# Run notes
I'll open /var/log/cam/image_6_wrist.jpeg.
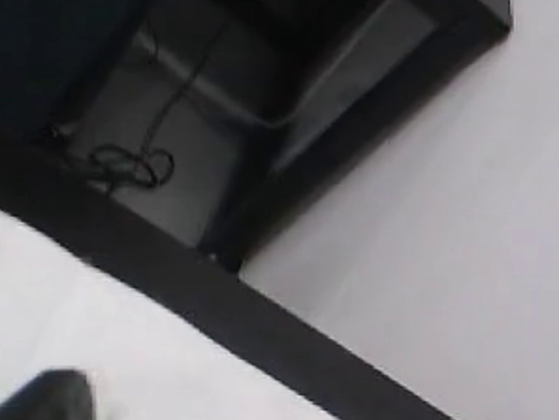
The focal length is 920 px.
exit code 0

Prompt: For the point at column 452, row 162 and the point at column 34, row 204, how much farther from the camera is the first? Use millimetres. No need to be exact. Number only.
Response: 638

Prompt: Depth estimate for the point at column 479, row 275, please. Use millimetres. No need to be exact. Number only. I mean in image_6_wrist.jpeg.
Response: 943

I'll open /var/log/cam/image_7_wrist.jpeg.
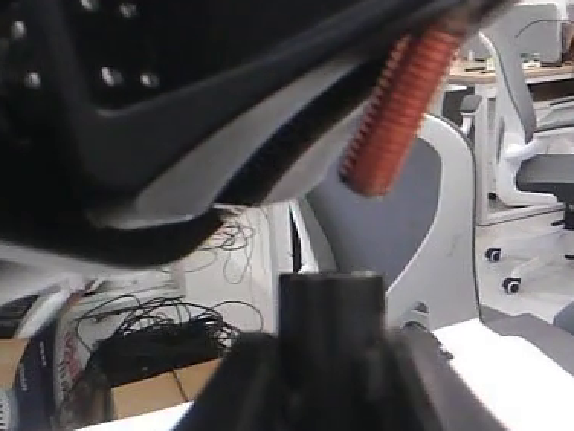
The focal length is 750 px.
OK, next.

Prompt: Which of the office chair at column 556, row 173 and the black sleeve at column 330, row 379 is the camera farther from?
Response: office chair

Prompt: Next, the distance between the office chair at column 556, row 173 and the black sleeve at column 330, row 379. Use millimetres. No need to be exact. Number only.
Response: 2818

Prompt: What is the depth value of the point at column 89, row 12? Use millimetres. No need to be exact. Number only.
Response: 113

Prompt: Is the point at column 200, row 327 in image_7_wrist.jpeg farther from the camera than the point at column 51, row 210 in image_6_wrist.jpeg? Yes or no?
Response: Yes

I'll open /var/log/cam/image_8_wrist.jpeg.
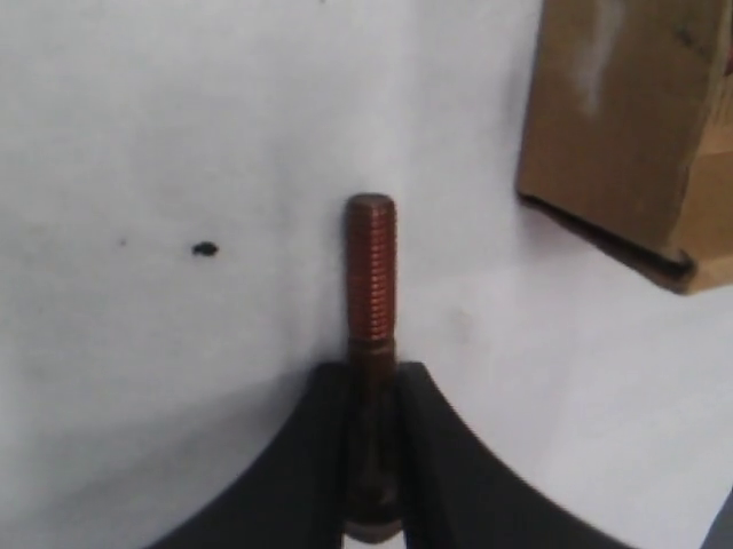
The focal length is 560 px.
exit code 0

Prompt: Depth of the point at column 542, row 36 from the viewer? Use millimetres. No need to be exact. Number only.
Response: 103

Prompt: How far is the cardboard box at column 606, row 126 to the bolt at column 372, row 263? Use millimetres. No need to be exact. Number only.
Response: 46

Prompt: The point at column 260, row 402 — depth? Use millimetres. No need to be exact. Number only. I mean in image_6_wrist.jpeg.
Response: 537

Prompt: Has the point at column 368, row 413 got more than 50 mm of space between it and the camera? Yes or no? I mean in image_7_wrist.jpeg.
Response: Yes

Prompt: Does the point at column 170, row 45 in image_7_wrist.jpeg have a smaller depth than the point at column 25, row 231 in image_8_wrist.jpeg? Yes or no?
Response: No

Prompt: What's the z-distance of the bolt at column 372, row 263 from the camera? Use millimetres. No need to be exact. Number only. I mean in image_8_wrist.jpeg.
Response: 103

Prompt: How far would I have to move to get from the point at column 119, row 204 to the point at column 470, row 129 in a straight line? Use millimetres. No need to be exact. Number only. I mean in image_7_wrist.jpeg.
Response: 3280

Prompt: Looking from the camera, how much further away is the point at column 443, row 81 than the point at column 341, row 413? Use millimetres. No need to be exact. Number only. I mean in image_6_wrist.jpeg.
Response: 767

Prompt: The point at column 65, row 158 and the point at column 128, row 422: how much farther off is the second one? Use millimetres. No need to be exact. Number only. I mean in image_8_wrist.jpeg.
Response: 21

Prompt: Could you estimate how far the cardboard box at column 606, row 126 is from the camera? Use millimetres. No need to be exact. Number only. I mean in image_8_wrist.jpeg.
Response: 94

